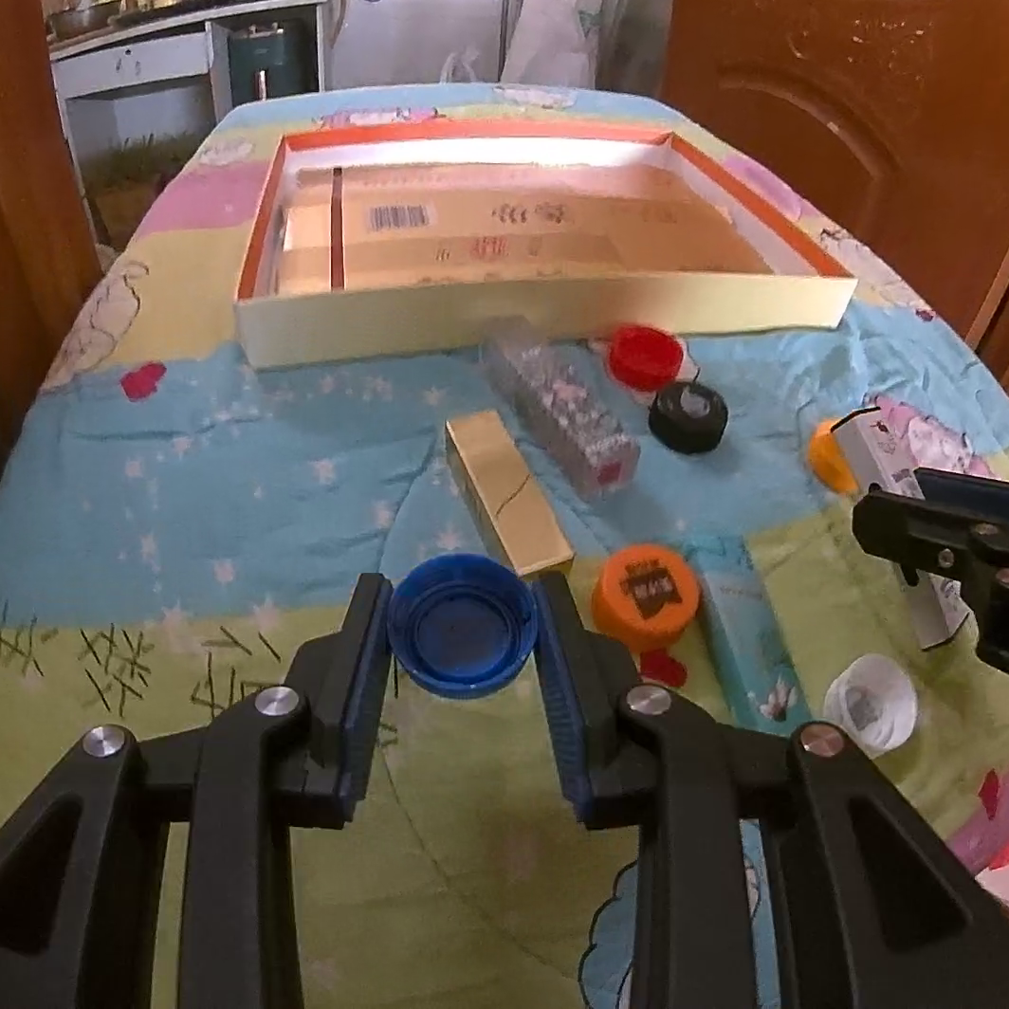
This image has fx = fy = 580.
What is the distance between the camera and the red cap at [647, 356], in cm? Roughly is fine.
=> 23 cm from the camera.
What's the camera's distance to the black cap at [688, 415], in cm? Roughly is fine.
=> 20 cm or so.
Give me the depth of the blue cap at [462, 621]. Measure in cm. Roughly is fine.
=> It's about 12 cm away.
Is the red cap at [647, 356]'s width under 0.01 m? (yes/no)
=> No
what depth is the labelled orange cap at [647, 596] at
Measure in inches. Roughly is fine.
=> Looks like 6 in.
